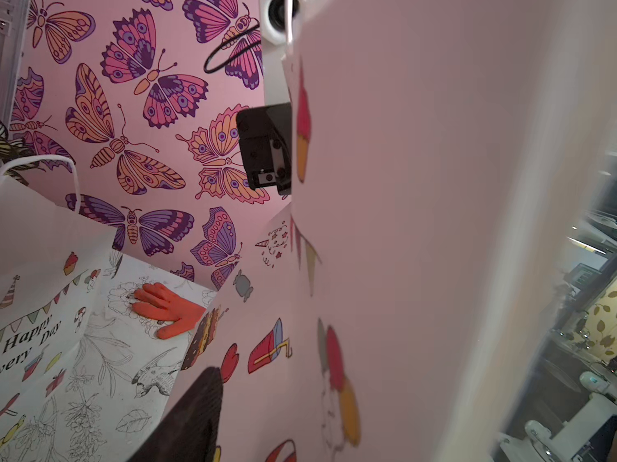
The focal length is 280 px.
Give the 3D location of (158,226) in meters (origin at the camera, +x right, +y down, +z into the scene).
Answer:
(-0.402, -0.013, 0.732)

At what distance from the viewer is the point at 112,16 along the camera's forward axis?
1.861ft

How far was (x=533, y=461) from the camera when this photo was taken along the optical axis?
70.2cm

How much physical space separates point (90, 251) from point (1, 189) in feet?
0.410

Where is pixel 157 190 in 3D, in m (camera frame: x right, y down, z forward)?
(-0.388, -0.098, 0.699)

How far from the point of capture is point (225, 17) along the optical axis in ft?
1.923

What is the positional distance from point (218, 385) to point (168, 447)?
24 millimetres

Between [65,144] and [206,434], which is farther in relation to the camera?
[65,144]

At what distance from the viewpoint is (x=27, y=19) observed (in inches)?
21.87

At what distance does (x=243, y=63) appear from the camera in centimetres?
61.8

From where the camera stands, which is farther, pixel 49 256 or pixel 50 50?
pixel 50 50

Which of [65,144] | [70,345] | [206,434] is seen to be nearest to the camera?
[206,434]

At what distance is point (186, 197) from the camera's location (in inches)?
28.00

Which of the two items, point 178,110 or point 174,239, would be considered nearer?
point 178,110

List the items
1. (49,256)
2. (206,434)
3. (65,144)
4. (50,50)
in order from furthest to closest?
(65,144), (50,50), (49,256), (206,434)

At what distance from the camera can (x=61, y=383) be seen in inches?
16.39

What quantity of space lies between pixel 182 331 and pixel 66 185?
0.463m

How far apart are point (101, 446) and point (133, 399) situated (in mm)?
72

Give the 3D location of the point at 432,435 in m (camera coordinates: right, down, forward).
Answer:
(0.026, 0.040, 0.058)

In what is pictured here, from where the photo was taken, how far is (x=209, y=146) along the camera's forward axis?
67.3 centimetres

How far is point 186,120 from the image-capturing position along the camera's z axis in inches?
25.54

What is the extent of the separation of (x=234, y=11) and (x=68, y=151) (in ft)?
1.642

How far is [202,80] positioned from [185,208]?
0.970ft
